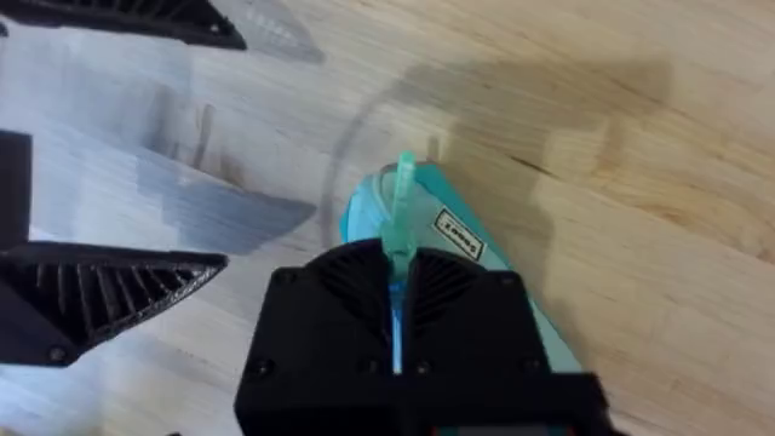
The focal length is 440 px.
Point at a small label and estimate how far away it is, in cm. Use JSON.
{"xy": [448, 224], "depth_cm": 22.2}
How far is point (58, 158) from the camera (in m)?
0.317
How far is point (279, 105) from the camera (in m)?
0.294
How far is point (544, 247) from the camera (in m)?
0.293
